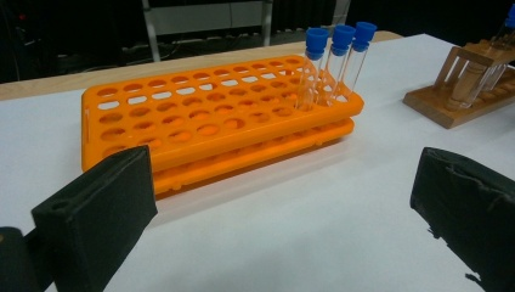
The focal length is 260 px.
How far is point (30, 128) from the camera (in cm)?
27.3
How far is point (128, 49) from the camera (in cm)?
194.6
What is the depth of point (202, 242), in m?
0.188
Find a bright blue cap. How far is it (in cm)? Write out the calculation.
Position in the image: (317, 34)
Endpoints: (317, 28), (317, 52)
Span in the image = 52 - 28 = 24 px
Physical span: about 1.9 cm
Distance from the camera = focal length * physical span / span in the image = 260 * 1.9 / 24 = 20.6 cm
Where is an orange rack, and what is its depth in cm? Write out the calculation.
Position in the image: (215, 118)
Endpoints: (83, 146), (362, 102)
Span in the image = sqrt((362 - 83)^2 + (146 - 102)^2) = 282 px
Physical span: about 24.0 cm
Distance from the camera = focal length * physical span / span in the image = 260 * 24.0 / 282 = 22.1 cm
